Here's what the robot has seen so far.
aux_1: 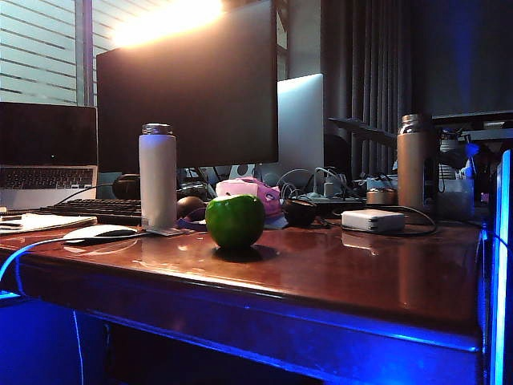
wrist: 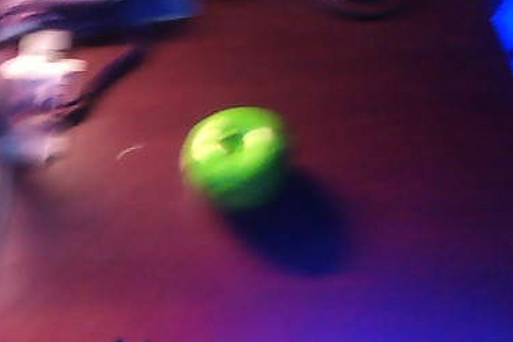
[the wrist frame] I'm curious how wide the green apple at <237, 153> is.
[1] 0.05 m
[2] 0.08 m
2
